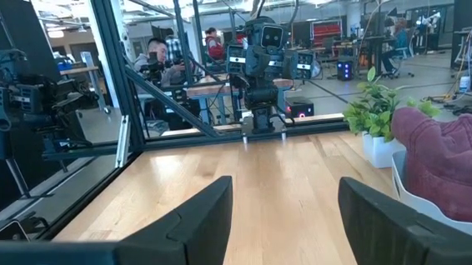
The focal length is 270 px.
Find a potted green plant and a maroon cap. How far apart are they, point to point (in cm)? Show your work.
Potted green plant: pixel (369, 113), depth ~ 46.9 cm
Maroon cap: pixel (467, 151), depth ~ 28.0 cm
Offset in the image plane ~ 7.0 cm
Depth offset = 46.9 - 28.0 = 18.9 cm
Total distance = sqrt(offset in the image plane**2 + depth offset**2) = sqrt(7.0**2 + 18.9**2) = 20.2 cm
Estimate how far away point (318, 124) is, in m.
0.804
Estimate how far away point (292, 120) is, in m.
0.819
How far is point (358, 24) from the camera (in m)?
3.876
